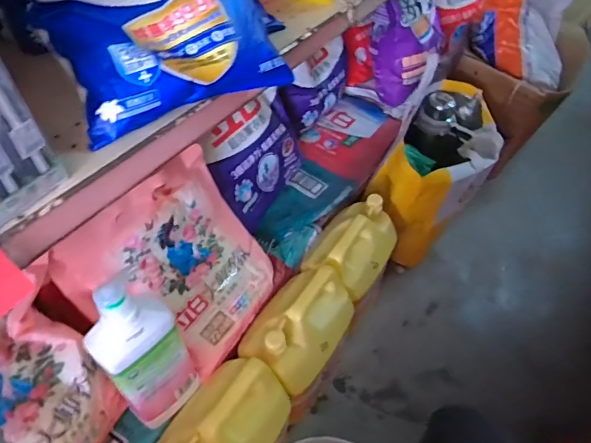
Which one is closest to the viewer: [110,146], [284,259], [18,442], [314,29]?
[110,146]

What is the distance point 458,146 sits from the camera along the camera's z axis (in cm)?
103.9

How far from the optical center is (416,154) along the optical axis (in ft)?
3.38

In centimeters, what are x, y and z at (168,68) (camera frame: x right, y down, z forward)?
(-12.7, -15.4, 45.6)

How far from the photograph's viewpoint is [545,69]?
1130 millimetres

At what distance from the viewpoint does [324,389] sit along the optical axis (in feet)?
2.84

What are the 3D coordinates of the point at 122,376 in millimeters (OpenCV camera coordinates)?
(-199, 178, 526)

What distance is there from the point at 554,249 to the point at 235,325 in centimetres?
83.8

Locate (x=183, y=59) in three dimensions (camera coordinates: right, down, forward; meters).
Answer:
(-0.114, -0.167, 0.468)

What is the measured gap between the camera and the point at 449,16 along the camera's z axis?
128.5 centimetres

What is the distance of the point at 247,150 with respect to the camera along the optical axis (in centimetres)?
84.6

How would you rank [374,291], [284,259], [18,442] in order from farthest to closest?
[374,291], [284,259], [18,442]

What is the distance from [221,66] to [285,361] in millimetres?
416

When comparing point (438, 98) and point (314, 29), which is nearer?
point (314, 29)

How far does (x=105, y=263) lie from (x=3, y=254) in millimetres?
275

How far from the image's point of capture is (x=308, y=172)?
0.98m

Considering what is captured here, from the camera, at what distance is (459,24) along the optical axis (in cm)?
125.0

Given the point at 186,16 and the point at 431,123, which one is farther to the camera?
the point at 431,123

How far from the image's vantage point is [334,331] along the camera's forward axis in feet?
2.37

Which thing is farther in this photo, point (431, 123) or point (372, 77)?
point (372, 77)

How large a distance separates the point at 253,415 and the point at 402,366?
1.330ft

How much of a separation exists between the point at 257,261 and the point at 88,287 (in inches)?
10.67

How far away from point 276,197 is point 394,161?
0.821 feet
